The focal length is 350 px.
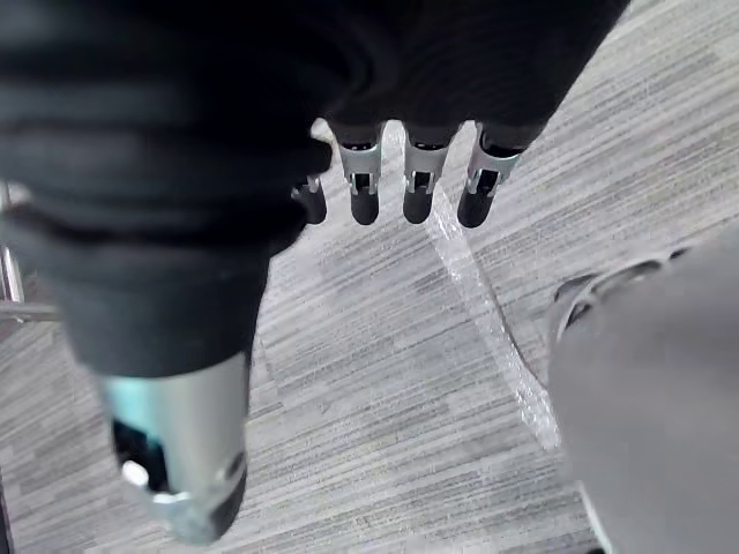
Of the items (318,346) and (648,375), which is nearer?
(648,375)

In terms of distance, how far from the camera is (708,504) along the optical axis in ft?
0.36

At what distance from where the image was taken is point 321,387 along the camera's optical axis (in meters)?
0.61

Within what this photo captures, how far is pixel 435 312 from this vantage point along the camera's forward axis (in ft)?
1.83

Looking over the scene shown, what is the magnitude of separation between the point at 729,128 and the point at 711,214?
0.12m

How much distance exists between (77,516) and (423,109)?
1.16m

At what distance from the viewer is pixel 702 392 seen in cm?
13.2

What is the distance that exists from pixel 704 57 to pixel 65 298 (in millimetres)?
737

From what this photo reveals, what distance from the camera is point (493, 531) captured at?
501 mm

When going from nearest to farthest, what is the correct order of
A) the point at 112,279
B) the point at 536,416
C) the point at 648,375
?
the point at 112,279 < the point at 648,375 < the point at 536,416

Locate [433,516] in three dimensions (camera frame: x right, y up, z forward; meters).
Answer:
(0.109, -0.342, 0.528)

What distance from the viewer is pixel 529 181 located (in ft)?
1.74

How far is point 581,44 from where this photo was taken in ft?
0.22

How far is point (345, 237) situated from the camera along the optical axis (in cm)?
62.3

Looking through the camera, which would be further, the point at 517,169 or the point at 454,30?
the point at 517,169

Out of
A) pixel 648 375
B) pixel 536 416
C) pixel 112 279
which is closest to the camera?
pixel 112 279

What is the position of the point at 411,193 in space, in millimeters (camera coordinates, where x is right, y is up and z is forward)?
(25, 48, 171)

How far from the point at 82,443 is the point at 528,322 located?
1015 millimetres

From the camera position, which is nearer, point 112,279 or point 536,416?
point 112,279

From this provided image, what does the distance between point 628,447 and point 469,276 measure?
412 millimetres

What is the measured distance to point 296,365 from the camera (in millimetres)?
632

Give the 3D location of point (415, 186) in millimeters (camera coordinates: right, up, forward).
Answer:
(26, 49, 165)

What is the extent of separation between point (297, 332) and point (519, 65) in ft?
1.97
